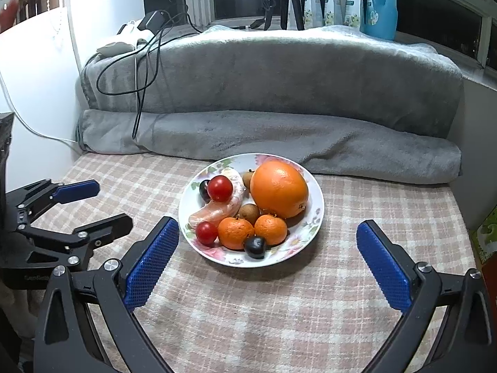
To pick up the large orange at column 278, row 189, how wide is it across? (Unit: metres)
0.071
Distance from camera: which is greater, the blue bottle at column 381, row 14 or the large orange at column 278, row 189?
blue bottle
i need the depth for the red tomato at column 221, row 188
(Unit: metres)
0.249
